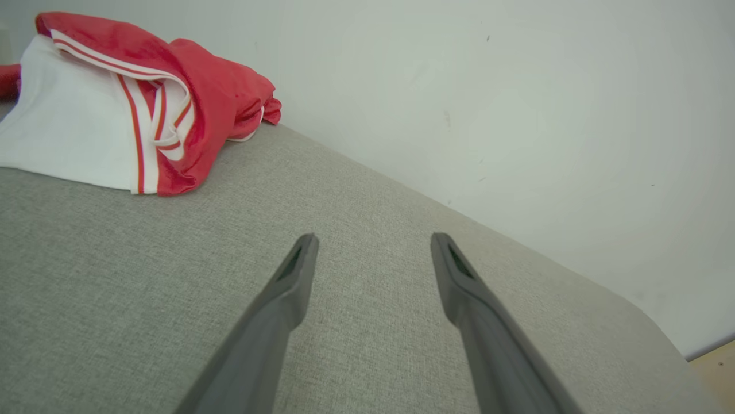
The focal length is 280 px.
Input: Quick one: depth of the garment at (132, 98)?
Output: 215 mm
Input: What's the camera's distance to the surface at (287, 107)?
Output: 650 mm
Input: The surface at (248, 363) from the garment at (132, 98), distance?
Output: 248 mm
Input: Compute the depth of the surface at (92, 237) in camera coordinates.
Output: 167 mm
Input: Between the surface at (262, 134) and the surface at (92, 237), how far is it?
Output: 208 mm
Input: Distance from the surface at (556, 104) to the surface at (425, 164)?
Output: 306 mm
